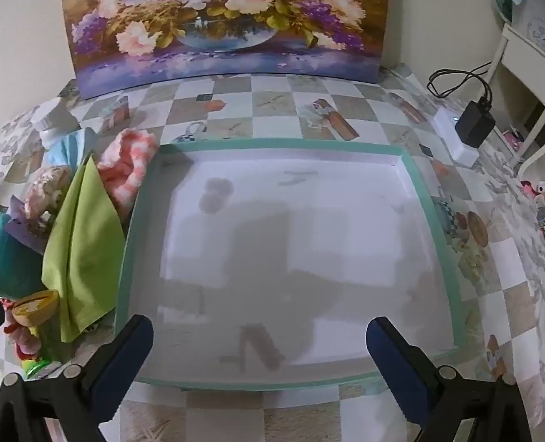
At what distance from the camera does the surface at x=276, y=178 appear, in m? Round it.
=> about 0.27 m
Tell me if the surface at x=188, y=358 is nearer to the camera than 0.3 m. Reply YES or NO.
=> YES
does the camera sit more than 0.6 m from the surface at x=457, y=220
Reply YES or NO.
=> NO
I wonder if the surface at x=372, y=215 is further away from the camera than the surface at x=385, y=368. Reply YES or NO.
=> YES
